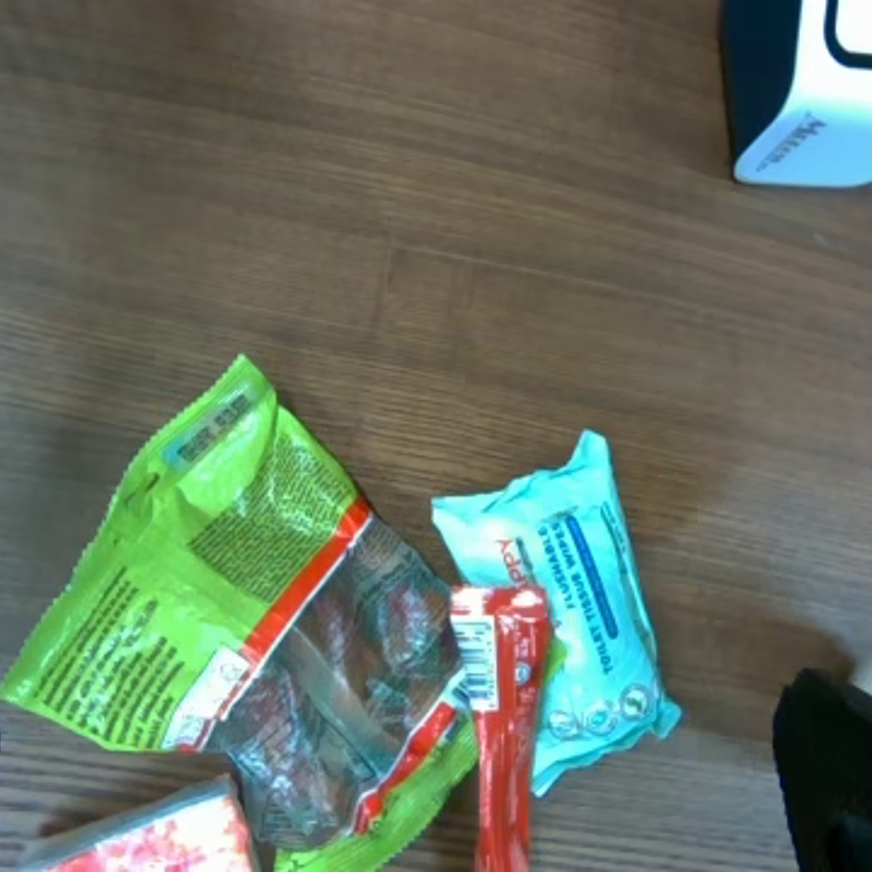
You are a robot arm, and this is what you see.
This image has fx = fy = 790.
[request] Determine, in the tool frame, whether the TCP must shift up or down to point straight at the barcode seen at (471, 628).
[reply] Down.
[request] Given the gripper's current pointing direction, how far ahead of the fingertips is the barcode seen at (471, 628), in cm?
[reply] About 15.1 cm.
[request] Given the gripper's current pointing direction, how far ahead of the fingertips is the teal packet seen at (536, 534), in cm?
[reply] About 18.6 cm.
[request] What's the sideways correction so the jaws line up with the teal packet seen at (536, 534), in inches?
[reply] Right 2.2 in.
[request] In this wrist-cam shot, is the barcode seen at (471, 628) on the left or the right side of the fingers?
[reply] Right.
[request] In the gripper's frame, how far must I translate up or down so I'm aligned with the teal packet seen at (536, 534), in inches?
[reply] Down 3.7 in.
